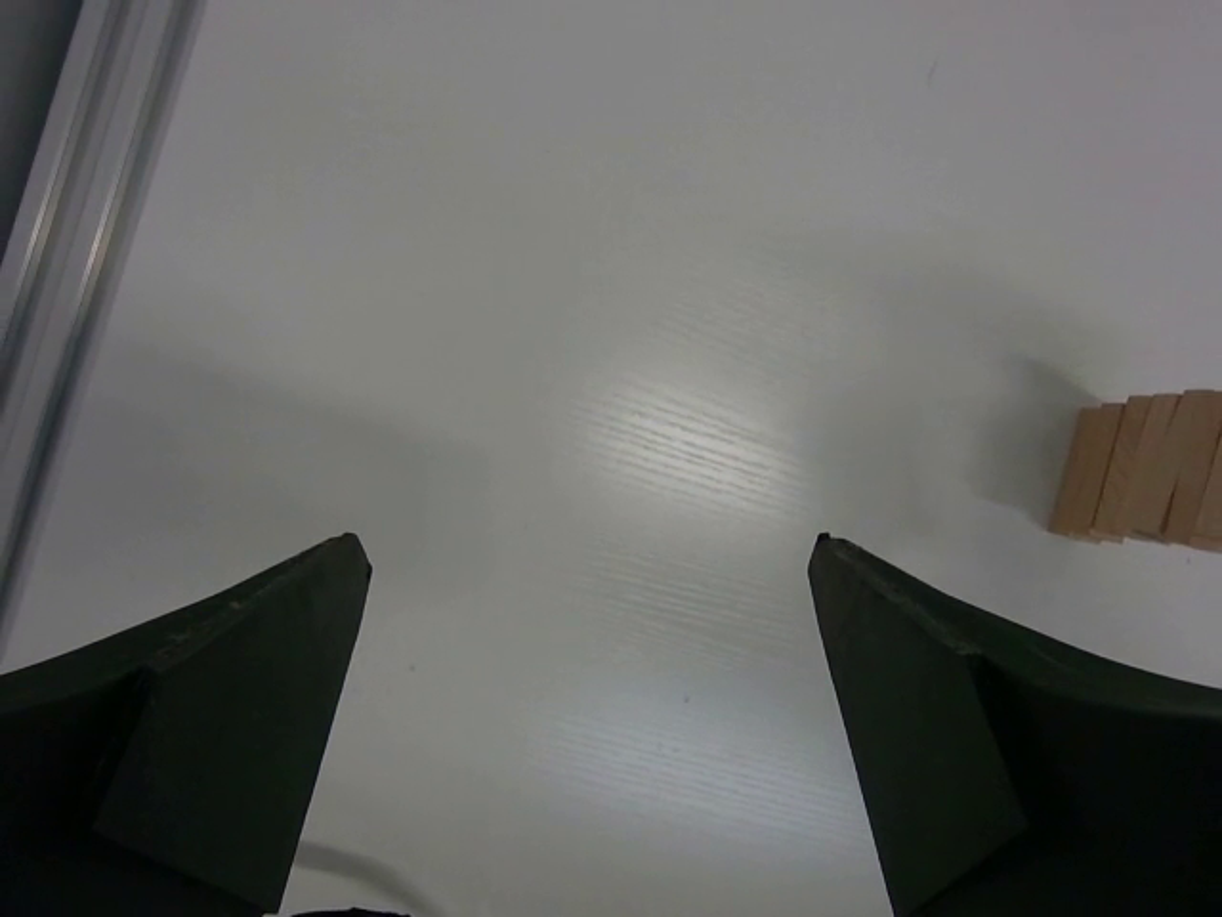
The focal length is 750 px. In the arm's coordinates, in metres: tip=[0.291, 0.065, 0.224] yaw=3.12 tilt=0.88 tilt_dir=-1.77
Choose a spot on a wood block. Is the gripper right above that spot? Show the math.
Wood block: at (1096, 430)
Spot straight below the gripper: (509, 492)
Gap right in the picture ≈ 0.324 m
Gap up in the picture ≈ 0.028 m
Picture right, in the arm's axes = (cos(yaw), sin(yaw)) = (cos(3.12), sin(3.12)) = (-1.000, 0.022)
Picture up, in the arm's axes = (-sin(yaw), cos(yaw)) = (-0.022, -1.000)
Move = gap right * picture right + gap up * picture up = 0.324 * (-1.000, 0.022) + 0.028 * (-0.022, -1.000) = (-0.325, -0.021) m
Goal = tip + move = (0.291, 0.065) + (-0.325, -0.021) = (-0.034, 0.044) m
Distance to move = sqrt((-0.325)^2 + (-0.021)^2) = 0.326 m
Lined up (within 0.02 m)? 0.326 >= 0.02, so no
